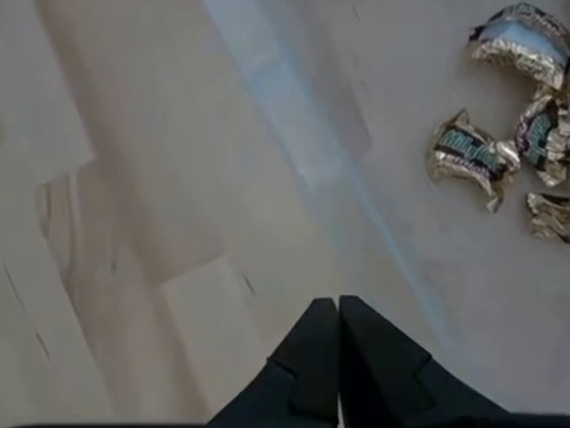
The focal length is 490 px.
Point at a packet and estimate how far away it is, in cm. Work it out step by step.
Location: (467, 155)
Opposite edges: (433, 137), (511, 178)
Apparent span = √((511 − 433)² + (178 − 137)²) = 88 px
Physical span ≈ 4.3 cm
Depth = focal length × physical span / apparent span = 490 × 4.3 / 88 = 23.9 cm
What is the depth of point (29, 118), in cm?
27.9
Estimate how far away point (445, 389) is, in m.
0.065
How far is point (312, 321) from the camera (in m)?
0.089
